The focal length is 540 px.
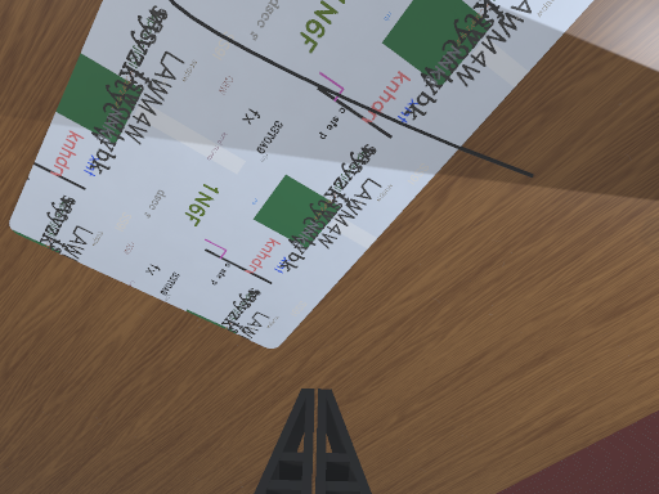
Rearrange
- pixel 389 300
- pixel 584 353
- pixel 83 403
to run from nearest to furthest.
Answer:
pixel 389 300 → pixel 584 353 → pixel 83 403

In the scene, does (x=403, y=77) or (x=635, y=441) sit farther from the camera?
(x=635, y=441)

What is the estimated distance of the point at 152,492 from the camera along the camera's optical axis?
0.67 meters

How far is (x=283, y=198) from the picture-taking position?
42.5 cm

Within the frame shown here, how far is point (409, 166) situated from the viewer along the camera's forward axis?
1.346 ft

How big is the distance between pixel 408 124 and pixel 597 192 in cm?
16.5

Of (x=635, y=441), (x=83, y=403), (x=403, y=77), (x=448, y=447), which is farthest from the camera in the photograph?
(x=635, y=441)

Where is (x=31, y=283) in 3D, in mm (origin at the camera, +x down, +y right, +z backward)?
(32, -260, -475)

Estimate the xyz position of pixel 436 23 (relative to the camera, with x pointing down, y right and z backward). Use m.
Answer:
(-0.144, 0.069, -0.350)

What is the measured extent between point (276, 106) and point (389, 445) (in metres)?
0.42

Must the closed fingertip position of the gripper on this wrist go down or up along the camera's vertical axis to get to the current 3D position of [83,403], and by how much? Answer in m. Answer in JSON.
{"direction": "down", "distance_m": 0.124}

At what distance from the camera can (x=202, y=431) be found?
603mm

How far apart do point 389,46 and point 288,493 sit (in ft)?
1.02

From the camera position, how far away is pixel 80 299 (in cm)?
48.6

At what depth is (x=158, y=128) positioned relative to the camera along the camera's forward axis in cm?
38.9

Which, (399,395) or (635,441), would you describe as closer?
(399,395)

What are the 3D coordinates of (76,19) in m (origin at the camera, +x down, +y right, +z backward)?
(-0.145, -0.162, -0.348)

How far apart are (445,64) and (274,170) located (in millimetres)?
143

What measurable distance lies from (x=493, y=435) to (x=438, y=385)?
114mm

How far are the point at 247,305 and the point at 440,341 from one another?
18.8cm

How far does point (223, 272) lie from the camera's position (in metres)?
0.47

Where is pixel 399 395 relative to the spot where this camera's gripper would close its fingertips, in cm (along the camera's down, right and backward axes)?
(11.6, 7.7, -43.2)

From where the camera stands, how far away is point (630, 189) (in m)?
0.43

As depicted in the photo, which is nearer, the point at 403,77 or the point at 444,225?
the point at 403,77

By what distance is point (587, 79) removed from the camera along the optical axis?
1.230ft

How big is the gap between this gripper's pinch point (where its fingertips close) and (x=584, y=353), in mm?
477
